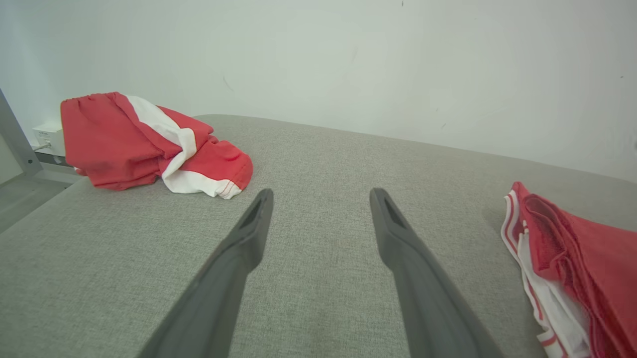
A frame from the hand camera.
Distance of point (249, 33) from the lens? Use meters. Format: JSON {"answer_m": 0.561}
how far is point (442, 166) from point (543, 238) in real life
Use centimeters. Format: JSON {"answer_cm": 17.6}
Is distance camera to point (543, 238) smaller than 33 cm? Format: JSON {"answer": true}
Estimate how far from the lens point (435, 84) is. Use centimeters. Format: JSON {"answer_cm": 58.1}
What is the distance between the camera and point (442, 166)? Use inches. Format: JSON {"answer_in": 14.9}
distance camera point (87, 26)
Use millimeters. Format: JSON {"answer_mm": 579}
